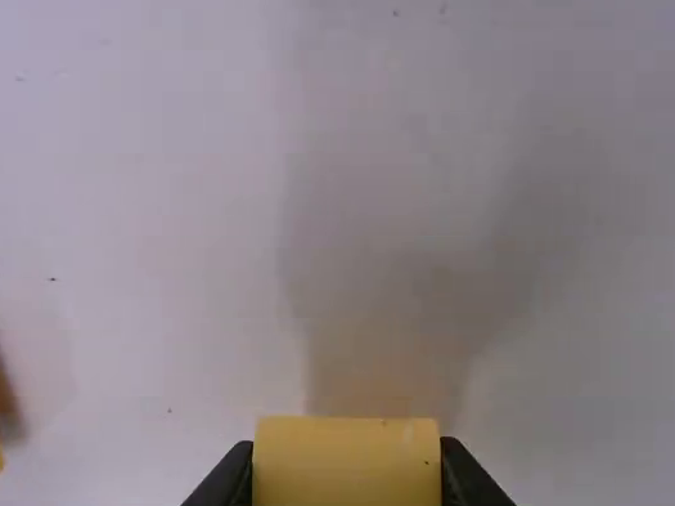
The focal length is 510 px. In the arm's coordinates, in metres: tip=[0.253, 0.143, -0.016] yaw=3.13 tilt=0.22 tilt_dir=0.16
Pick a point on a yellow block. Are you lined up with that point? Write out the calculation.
Yellow block: at (347, 489)
Going straight down, the gripper lands at: (352, 467)
Gap right in the image ≈ 0.001 m
Gap up in the image ≈ 0.006 m, ignoring height (the point only appears below the landing spot because of the viewpoint)
Image right, in the arm's axes = (cos(yaw), sin(yaw)) = (cos(3.13), sin(3.13)) = (-1.000, 0.012)
Image up, in the arm's axes = (-sin(yaw), cos(yaw)) = (-0.012, -1.000)
Move = gap right * image right + gap up * image up = 0.001 * (-1.000, 0.012) + 0.006 * (-0.012, -1.000) = (-0.001, -0.006) m
Goal = tip + move = (0.253, 0.143) + (-0.001, -0.006) = (0.252, 0.137) m
Length of the move = sqrt((-0.001)^2 + (-0.006)^2) = 0.006 m
Lined up (within 0.02 m)? 0.006 < 0.02, so yes
